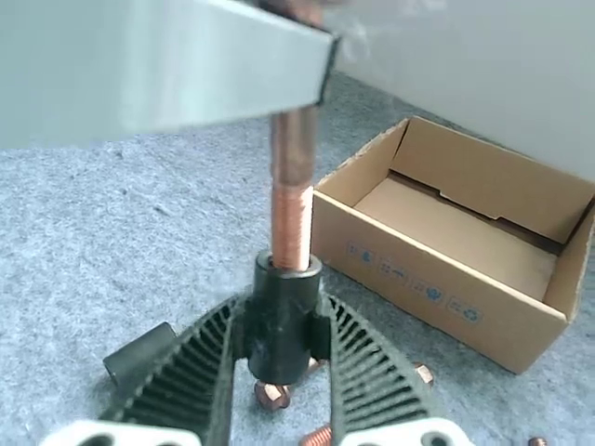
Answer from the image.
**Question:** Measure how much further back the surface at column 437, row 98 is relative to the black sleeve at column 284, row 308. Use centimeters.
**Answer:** Approximately 37.4cm.

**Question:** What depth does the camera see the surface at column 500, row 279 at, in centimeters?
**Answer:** Approximately 29.0cm.

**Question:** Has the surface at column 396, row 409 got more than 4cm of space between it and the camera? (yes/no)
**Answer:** Yes.

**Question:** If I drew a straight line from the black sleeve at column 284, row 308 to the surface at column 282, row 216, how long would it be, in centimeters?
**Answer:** Approximately 2.4cm.

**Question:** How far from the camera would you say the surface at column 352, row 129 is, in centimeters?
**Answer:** Approximately 43.9cm.

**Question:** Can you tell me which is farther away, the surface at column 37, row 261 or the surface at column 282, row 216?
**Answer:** The surface at column 37, row 261.

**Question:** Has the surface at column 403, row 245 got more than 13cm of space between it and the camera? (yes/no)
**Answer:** Yes.

